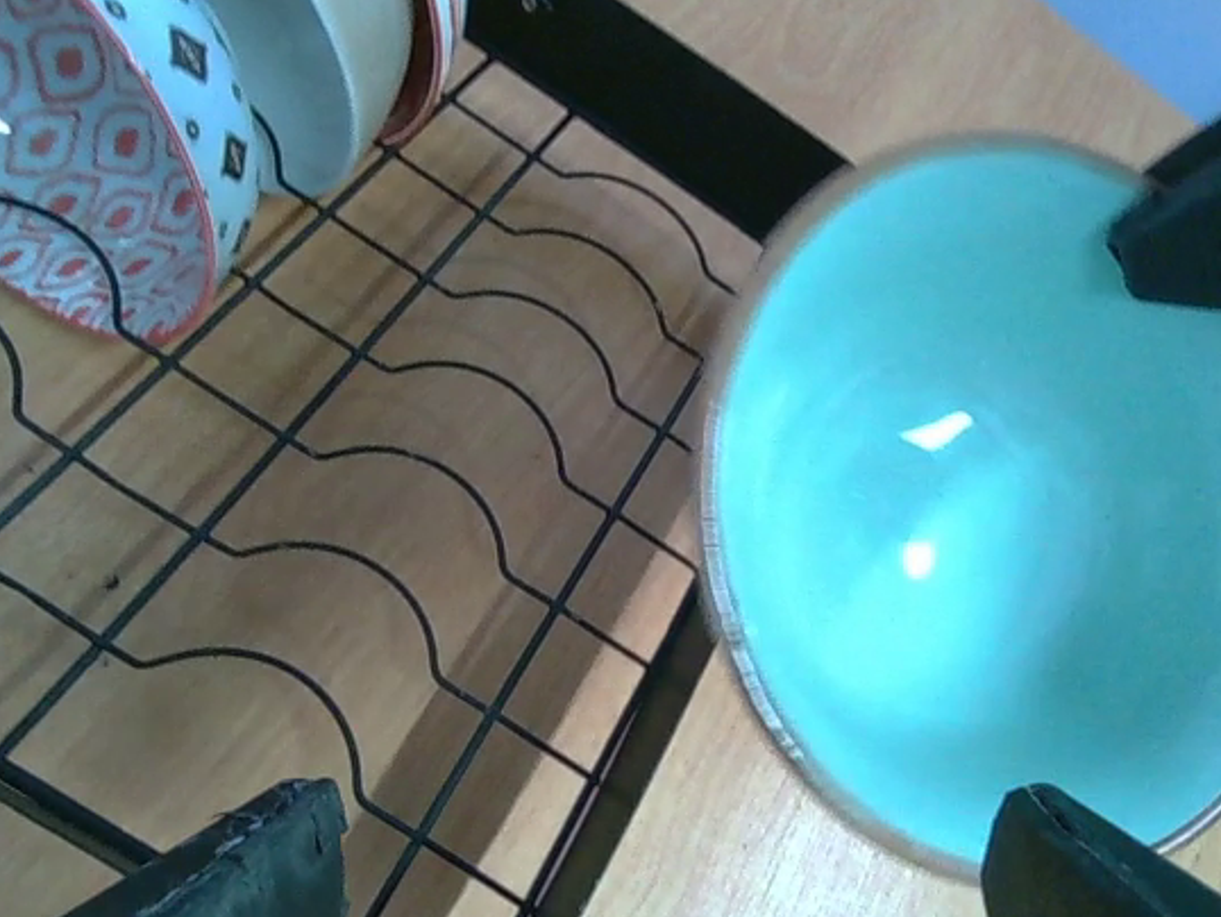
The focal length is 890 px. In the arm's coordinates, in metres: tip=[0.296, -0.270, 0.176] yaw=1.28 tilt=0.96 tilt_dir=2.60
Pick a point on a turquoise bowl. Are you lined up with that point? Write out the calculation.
Turquoise bowl: pixel (1033, 500)
Where the gripper would land if lowered straight down: (457, 907)
Gap right in the image ≈ 0.086 m
Gap up in the image ≈ 0.069 m
Image right, in the arm's axes = (cos(yaw), sin(yaw)) = (cos(1.28), sin(1.28)) = (0.287, 0.958)
Image up, in the arm's axes = (-sin(yaw), cos(yaw)) = (-0.958, 0.287)
Move = gap right × image right + gap up × image up = 0.086 × (0.287, 0.958) + 0.069 × (-0.958, 0.287) = (-0.041, 0.102) m
New position = tip + move = (0.296, -0.270) + (-0.041, 0.102) = (0.255, -0.168) m
Distance to move = √((-0.041)² + 0.102²) = 0.110 m
Lined up (within 0.02 m)? 0.110 ≥ 0.02, so no
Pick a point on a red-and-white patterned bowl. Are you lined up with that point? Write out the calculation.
Red-and-white patterned bowl: pixel (82, 139)
Where the gripper would land if lowered straight down: (457, 907)
Gap right in the image ≈ -0.134 m
Gap up in the image ≈ 0.195 m
Image right, in the arm's axes = (cos(yaw), sin(yaw)) = (cos(1.28), sin(1.28)) = (0.287, 0.958)
Image up, in the arm's axes = (-sin(yaw), cos(yaw)) = (-0.958, 0.287)
Move = gap right × image right + gap up × image up = -0.134 × (0.287, 0.958) + 0.195 × (-0.958, 0.287) = (-0.225, -0.072) m
New position = tip + move = (0.296, -0.270) + (-0.225, -0.072) = (0.071, -0.342) m
Distance to move = √((-0.225)² + (-0.072)²) = 0.236 m
Lined up (within 0.02 m)? 0.236 ≥ 0.02, so no
